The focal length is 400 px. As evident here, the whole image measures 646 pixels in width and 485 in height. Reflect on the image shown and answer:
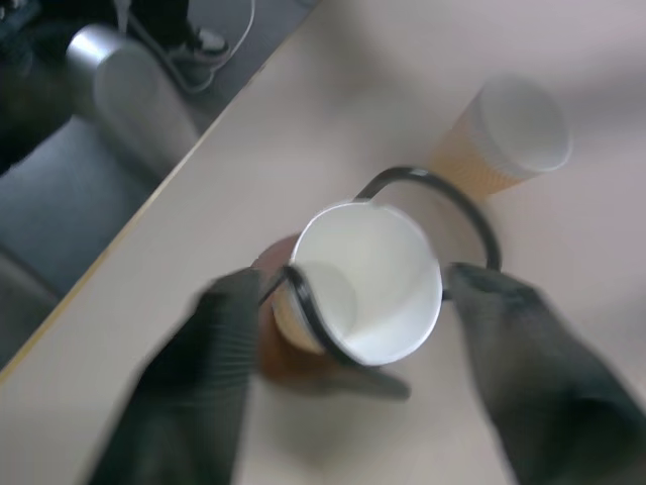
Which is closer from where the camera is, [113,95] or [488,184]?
[488,184]

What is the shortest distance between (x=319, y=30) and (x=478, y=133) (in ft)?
0.558

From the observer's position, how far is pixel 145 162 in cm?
42.9

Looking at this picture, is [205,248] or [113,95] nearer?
[205,248]

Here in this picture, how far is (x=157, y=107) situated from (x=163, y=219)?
0.715ft

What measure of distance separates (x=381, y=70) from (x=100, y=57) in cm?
25.1

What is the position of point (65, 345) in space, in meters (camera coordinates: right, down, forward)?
(-0.139, 0.057, 0.217)

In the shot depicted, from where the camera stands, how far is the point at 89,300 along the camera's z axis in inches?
8.92

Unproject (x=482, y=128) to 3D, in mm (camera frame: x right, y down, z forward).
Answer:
(102, -70, 244)

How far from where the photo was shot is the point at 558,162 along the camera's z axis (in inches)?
9.78

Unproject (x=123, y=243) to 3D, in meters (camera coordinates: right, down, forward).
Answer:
(-0.118, 0.001, 0.241)

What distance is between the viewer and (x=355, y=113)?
31.7 cm

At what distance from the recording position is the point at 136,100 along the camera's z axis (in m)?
0.392

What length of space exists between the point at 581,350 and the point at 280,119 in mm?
265

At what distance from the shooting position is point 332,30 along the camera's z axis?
1.103ft

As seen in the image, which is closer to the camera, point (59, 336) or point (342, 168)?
point (59, 336)

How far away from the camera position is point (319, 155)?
11.70 inches

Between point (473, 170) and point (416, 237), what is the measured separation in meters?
0.119

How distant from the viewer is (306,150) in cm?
29.5

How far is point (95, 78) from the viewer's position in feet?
1.162

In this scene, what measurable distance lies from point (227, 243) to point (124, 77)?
0.759 ft
